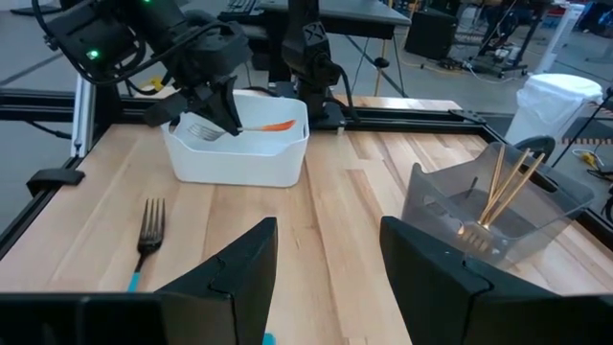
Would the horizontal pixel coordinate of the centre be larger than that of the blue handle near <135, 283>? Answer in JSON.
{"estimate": "yes"}
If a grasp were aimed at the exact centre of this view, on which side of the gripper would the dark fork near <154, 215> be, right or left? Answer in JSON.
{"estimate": "left"}
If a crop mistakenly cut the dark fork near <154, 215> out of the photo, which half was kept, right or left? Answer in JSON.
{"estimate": "right"}
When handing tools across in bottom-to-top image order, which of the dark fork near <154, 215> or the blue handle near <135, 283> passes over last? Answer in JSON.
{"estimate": "the dark fork"}
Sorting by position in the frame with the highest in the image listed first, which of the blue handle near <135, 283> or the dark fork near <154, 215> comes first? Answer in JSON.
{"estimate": "the dark fork"}
